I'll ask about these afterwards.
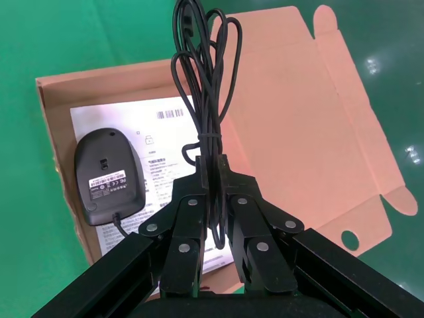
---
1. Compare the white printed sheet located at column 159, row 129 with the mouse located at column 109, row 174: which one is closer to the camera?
The mouse sits closer.
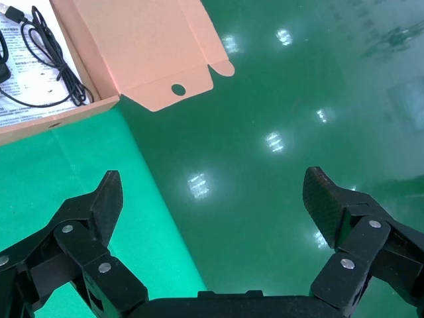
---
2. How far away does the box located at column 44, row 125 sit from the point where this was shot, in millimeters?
The box located at column 44, row 125 sits about 345 mm away.
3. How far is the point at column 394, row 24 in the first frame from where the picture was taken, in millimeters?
The point at column 394, row 24 in the first frame sits about 513 mm away.
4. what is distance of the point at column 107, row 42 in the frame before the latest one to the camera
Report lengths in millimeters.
I'd say 345 mm.
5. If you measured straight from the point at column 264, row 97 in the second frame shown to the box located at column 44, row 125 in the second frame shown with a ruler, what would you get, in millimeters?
Around 386 mm.
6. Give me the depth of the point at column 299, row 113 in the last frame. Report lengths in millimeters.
About 618 mm.
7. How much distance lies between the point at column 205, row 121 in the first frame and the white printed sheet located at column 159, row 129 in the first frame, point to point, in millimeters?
About 201 mm.
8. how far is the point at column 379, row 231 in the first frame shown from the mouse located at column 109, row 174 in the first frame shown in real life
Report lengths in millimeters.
Best guess: 327 mm.
